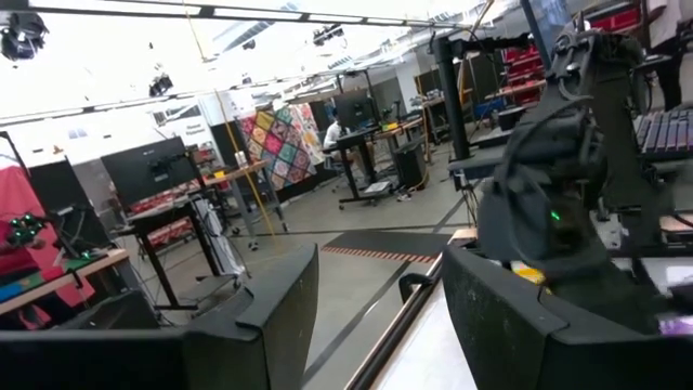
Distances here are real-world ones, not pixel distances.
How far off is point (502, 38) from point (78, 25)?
4.65 meters

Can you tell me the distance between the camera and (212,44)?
4917 millimetres

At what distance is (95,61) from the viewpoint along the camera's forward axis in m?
4.15

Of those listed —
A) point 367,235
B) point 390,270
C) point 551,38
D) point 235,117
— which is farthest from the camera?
point 235,117

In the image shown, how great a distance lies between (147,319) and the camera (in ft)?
7.37

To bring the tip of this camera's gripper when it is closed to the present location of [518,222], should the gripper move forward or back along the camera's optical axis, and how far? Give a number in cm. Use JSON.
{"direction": "forward", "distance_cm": 19.7}

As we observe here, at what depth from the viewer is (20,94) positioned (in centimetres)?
379.9

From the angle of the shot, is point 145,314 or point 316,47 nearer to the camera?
point 145,314

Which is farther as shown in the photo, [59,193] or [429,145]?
[429,145]

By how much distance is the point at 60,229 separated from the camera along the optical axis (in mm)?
2280

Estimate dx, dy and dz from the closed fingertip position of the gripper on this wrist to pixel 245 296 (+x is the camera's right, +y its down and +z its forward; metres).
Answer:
(-0.031, 0.001, -0.039)

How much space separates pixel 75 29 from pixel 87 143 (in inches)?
50.95

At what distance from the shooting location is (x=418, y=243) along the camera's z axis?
9.832 feet

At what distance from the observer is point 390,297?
233.6cm

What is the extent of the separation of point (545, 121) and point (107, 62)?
524.2 centimetres

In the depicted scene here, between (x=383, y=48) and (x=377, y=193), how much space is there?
2.57 meters

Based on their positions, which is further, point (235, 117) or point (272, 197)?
point (235, 117)

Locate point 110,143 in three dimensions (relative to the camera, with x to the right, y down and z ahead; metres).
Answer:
(-3.063, -0.700, 4.460)

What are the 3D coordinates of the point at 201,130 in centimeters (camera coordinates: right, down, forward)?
(-217.7, -99.6, 515.3)

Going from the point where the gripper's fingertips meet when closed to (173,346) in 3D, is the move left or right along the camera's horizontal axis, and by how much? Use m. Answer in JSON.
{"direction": "left", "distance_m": 0.028}

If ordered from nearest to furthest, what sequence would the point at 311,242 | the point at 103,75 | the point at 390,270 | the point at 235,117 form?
the point at 390,270 → the point at 311,242 → the point at 103,75 → the point at 235,117

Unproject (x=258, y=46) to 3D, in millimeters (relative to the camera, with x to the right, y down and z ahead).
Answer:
(-1378, -2293, 5265)

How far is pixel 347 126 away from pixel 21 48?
336.8 centimetres

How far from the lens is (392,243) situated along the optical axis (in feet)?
10.40

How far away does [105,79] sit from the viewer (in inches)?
169.02

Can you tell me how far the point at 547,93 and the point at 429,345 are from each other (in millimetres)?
417

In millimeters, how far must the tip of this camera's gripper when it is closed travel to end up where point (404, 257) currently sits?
2794
